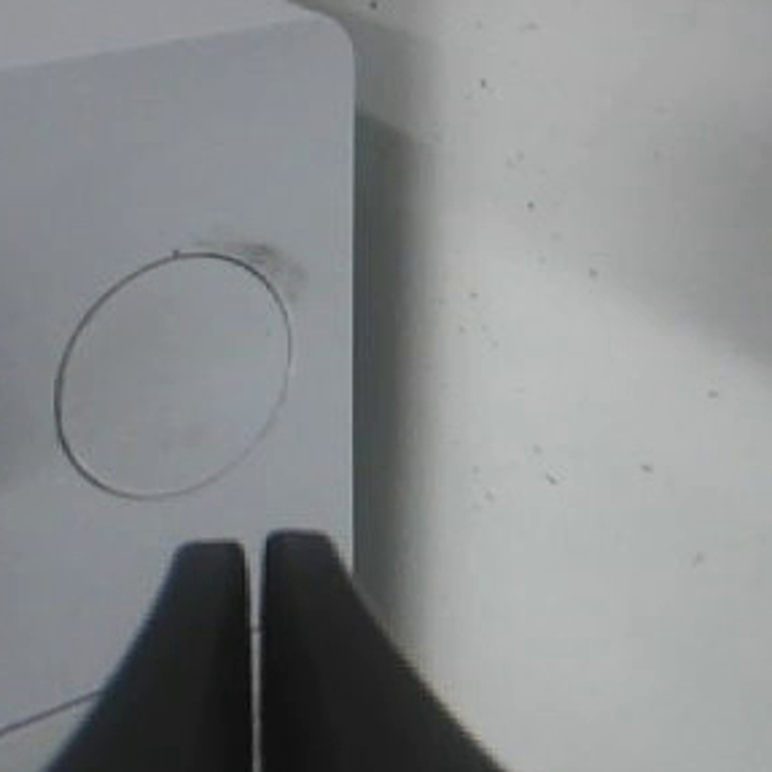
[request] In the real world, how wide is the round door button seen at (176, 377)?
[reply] 32 millimetres.
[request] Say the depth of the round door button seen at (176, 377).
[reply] 175 millimetres.
